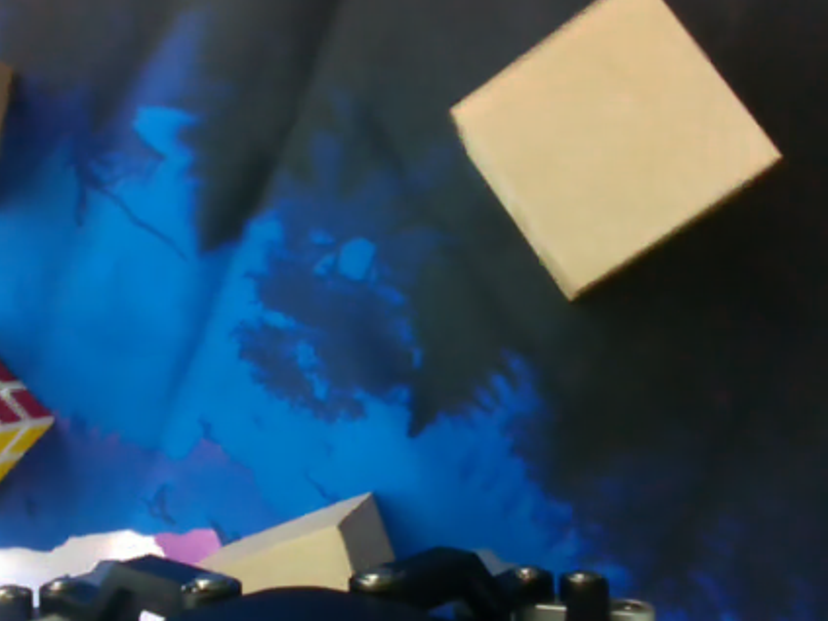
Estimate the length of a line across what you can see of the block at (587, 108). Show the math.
Real span ~ 6.0 cm
Edge pixels: (539, 43), (676, 229)
Apparent span = sqrt((676 - 539)**2 + (229 - 43)**2) = 231 px
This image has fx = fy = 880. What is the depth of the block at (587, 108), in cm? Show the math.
Depth = focal length * real span / apparent span = 880 * 6.0 / 231 = 22.9 cm
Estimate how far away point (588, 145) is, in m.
0.228
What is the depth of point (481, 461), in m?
0.290
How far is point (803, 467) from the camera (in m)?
0.266
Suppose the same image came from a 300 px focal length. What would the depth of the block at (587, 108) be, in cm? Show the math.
Depth = focal length * real span / apparent span = 300 * 6.0 / 231 = 7.8 cm
